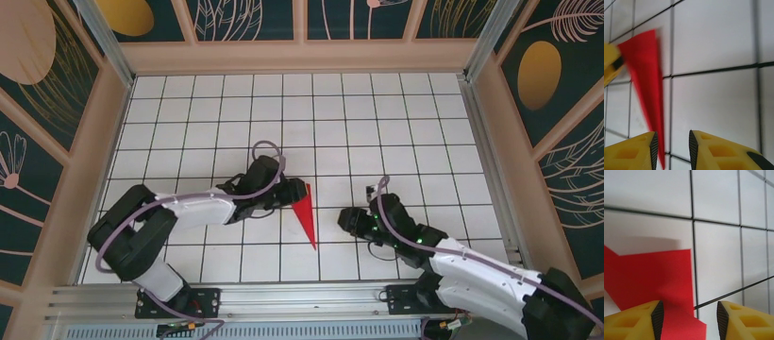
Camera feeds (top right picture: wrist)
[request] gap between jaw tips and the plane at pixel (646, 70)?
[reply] 5.2 inches
